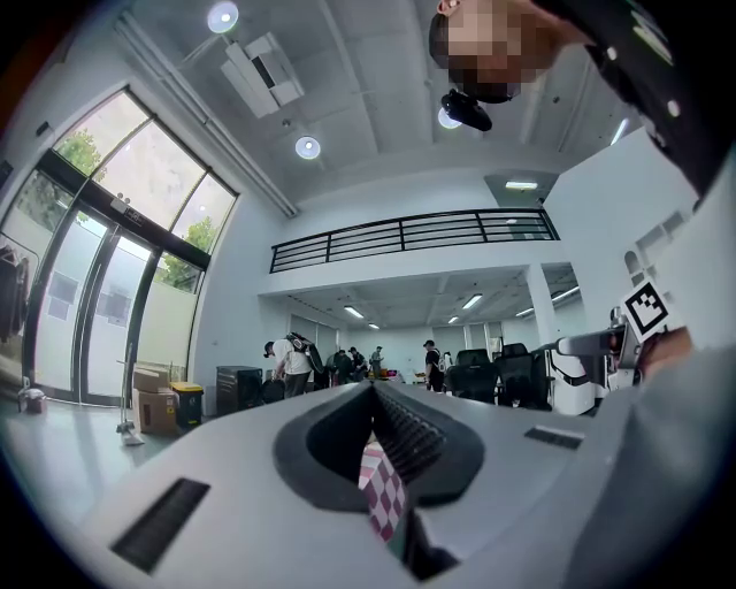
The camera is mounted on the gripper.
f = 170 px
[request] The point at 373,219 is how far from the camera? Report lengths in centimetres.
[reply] 354.8 cm
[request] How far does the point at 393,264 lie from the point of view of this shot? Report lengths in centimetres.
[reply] 283.5 cm
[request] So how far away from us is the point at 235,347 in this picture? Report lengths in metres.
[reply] 2.811 m
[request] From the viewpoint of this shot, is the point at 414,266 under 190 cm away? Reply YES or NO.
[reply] NO
